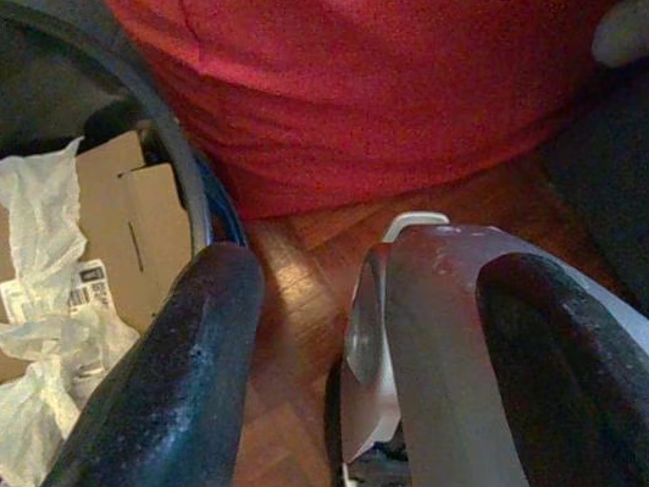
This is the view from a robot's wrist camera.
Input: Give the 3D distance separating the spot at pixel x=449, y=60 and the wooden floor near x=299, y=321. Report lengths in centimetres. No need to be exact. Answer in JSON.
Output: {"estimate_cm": 32}
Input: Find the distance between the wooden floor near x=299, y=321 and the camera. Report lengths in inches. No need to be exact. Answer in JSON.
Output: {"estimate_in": 21}
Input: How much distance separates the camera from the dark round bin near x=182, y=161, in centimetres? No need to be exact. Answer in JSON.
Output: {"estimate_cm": 31}
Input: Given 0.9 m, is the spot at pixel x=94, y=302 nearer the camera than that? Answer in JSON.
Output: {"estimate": true}
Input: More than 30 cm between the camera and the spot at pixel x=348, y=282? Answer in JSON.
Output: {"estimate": true}
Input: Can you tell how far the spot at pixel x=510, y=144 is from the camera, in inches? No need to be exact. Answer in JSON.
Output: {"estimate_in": 20}
